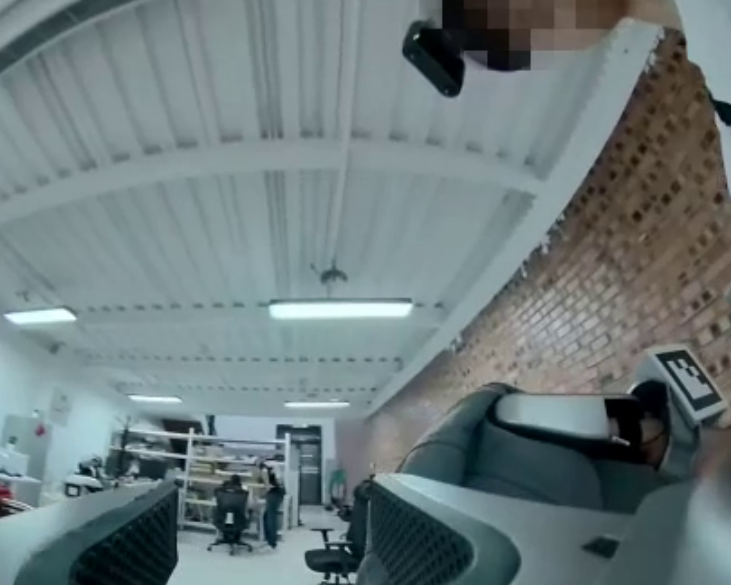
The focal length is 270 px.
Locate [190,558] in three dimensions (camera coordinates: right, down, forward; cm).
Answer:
(-192.4, 329.3, 186.4)

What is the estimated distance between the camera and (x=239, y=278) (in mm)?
2436

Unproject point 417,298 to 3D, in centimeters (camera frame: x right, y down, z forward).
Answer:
(57.3, 6.3, 309.3)

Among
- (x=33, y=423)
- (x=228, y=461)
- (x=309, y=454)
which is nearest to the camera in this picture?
(x=33, y=423)

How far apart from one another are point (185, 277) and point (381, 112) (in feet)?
7.11

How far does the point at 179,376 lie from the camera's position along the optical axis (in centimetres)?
389.0

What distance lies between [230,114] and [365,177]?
925 mm

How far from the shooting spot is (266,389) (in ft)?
14.93

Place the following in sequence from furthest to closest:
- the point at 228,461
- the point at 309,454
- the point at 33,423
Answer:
the point at 309,454
the point at 228,461
the point at 33,423

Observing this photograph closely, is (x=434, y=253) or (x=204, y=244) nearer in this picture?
(x=204, y=244)

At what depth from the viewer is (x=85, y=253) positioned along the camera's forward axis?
1692 millimetres

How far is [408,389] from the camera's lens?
388.7 centimetres

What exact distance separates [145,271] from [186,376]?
2.75 metres

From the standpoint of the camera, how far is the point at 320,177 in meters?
1.79

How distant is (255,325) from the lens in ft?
9.39

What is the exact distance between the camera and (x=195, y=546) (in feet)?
7.56

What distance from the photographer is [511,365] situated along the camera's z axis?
79.83 inches

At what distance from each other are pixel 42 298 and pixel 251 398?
12.455 feet

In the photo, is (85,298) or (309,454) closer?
(85,298)

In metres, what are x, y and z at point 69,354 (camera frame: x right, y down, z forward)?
(-5.017, 0.883, 2.793)

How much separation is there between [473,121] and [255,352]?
369.8cm

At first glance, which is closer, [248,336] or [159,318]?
[159,318]

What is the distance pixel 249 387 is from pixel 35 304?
151.14 inches
